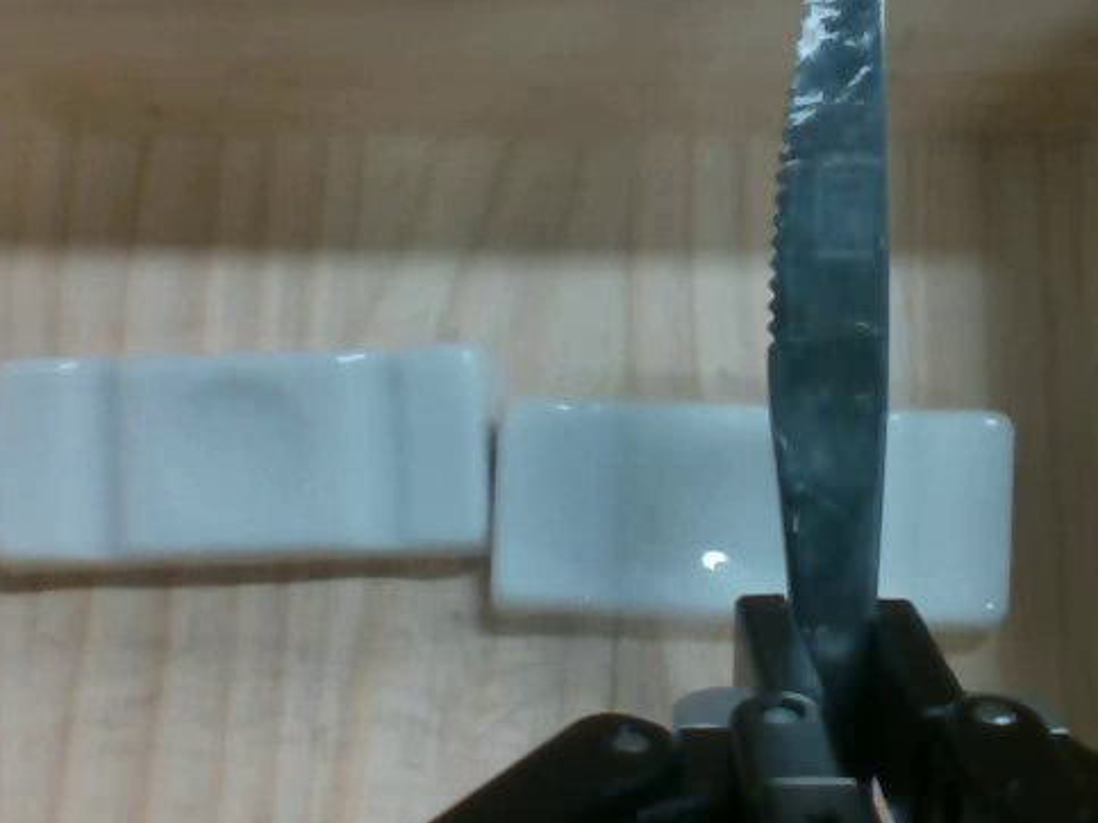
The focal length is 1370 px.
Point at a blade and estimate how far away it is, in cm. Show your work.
Location: (830, 244)
Endpoints: (775, 300), (888, 302)
Size in pixels = √((888 − 775)² + (302 − 300)²) = 113 px
True size ≈ 1.4 cm
Depth = focal length × true size ÷ size in pixels = 1370 × 1.4 ÷ 113 = 17.0 cm
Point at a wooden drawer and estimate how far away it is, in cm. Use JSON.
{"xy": [355, 114], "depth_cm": 30.6}
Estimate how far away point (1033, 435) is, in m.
0.294
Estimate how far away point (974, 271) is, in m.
0.303
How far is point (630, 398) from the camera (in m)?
0.300
